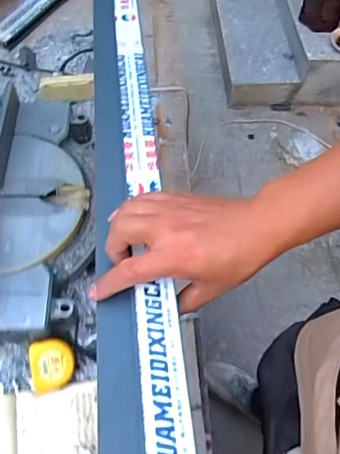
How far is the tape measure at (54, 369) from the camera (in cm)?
68.3
